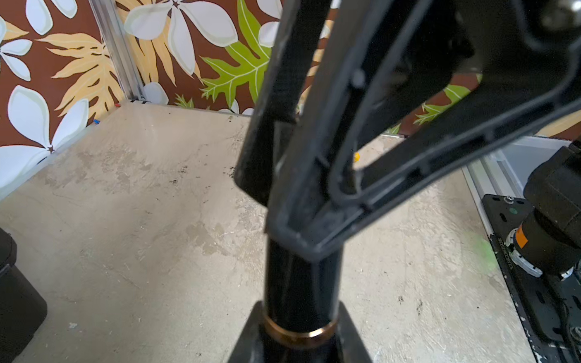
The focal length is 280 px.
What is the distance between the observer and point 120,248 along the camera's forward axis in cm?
37.5

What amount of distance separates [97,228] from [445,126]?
454 mm

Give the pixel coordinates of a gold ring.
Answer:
[299,337]

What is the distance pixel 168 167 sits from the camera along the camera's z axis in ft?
1.588

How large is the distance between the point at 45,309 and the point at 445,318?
43.0 cm

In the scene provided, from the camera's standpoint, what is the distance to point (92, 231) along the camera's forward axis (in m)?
0.394

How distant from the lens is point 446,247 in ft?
1.237

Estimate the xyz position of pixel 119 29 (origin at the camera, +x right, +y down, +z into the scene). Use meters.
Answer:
(-0.375, -0.314, 0.605)

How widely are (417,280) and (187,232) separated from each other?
0.303m

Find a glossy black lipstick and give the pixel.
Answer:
(299,294)

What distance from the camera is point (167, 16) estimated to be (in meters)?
0.571

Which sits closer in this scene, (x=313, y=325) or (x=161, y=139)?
(x=313, y=325)

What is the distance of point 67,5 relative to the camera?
51.2 centimetres

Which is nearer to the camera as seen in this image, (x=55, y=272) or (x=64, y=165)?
(x=55, y=272)

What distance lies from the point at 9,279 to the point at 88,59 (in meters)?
0.480

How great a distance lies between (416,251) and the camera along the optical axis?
0.373 meters

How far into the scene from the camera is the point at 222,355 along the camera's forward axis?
29.2cm

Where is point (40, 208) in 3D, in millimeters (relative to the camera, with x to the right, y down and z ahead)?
(-361, 35, 422)

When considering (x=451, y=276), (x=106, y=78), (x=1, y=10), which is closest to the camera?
(x=451, y=276)
